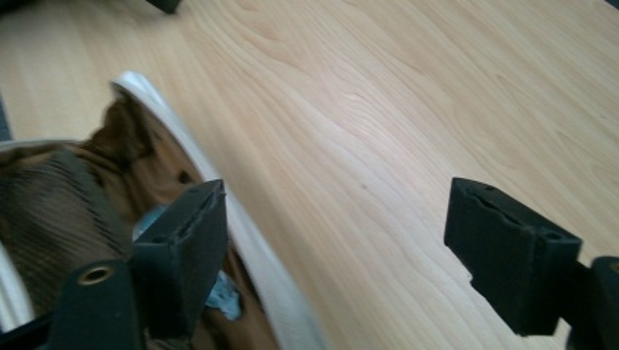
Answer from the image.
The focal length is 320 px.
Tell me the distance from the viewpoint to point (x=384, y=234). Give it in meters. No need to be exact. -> 0.24 m
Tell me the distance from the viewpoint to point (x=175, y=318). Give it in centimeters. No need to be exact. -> 7 cm
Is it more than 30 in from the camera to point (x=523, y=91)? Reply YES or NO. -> NO
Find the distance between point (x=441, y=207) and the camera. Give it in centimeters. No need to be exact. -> 25 cm
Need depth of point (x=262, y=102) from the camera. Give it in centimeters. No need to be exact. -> 29 cm
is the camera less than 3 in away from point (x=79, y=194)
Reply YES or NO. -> NO
